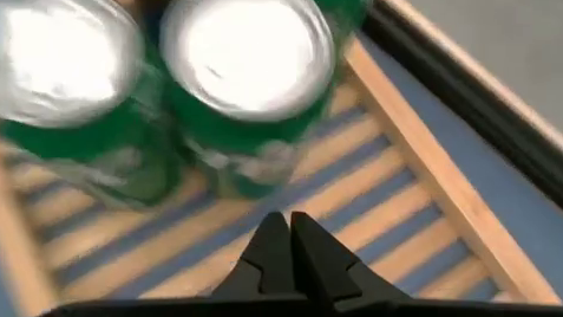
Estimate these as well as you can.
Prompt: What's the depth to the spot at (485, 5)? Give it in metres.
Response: 1.456 m.

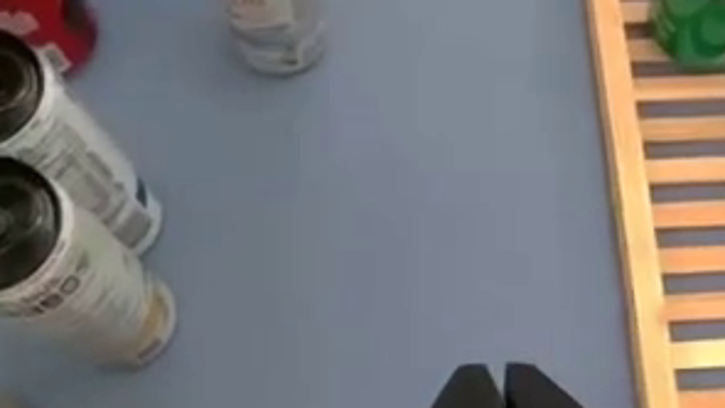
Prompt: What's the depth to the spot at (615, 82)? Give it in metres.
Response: 0.464 m.

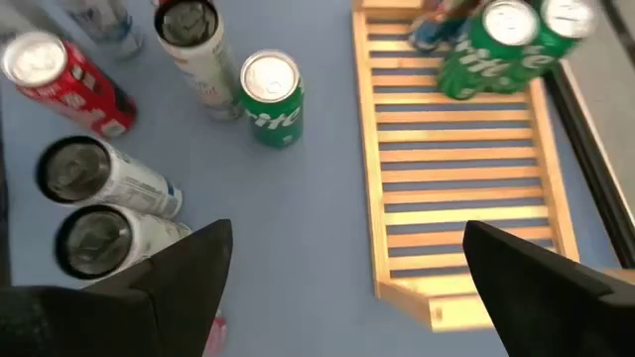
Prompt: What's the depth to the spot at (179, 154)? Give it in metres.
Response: 0.404 m.

